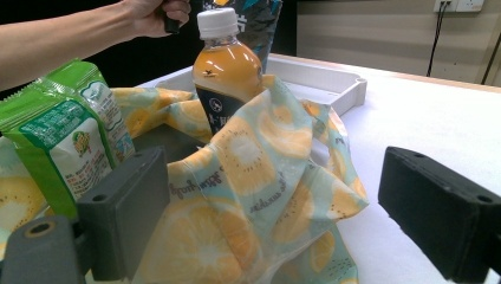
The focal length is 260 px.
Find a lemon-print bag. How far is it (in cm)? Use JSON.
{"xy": [246, 231], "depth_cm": 12.7}
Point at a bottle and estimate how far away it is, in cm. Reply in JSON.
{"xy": [227, 66], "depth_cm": 20.0}
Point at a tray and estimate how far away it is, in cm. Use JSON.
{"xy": [319, 84], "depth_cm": 44.2}
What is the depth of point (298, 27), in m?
1.769
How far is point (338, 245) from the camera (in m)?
0.165
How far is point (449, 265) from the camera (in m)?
0.066
